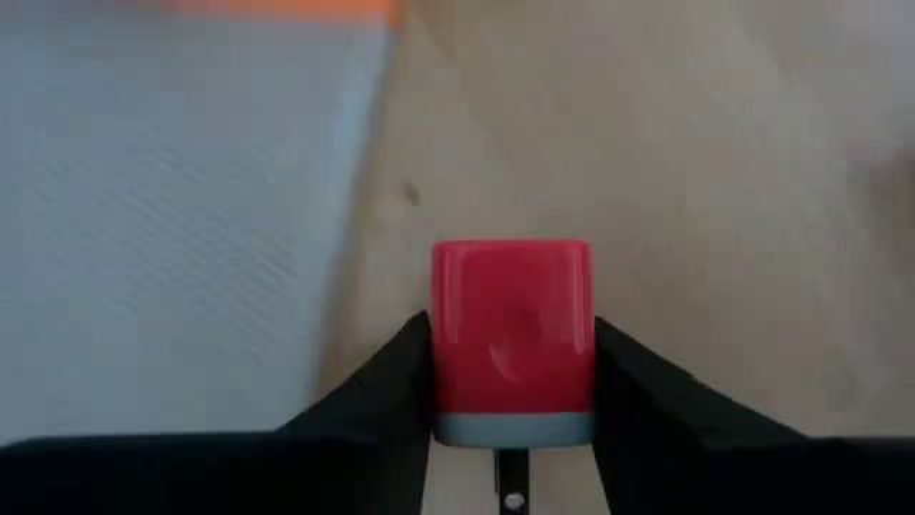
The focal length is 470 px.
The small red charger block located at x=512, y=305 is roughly 3.0 centimeters across.
